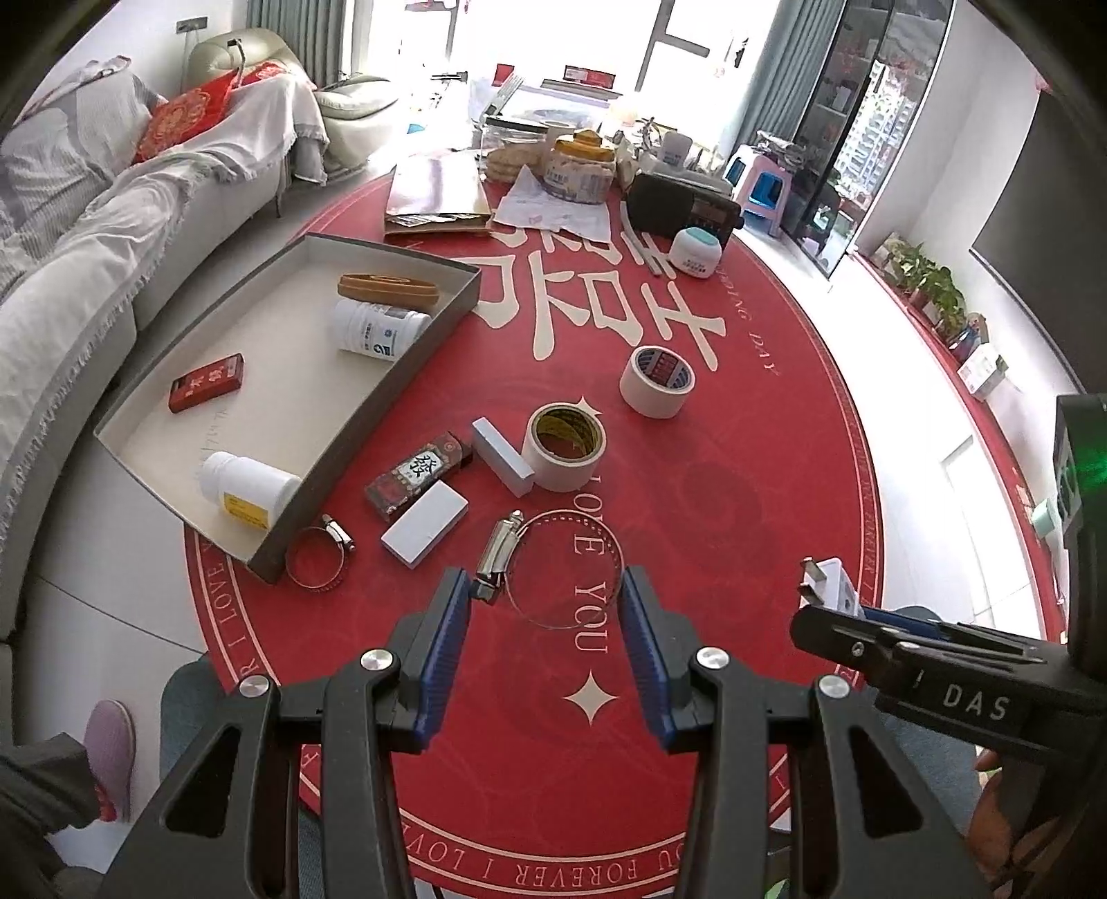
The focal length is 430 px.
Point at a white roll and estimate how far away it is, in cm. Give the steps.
Position in the image: (655, 385)
Opposite edges: (626, 367), (686, 397)
Span in pixels = sqrt((686 - 626)^2 + (397 - 367)^2) = 67 px
Actual span ≈ 4.9 cm
Distance from the camera = focal length * actual span / span in pixels = 430 * 4.9 / 67 = 31.4 cm
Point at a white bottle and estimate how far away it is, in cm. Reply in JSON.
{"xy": [248, 488], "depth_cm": 18.9}
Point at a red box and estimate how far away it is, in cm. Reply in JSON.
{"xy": [216, 379], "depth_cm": 24.8}
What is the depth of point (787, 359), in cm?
41.1
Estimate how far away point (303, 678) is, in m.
0.176
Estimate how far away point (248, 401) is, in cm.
25.5
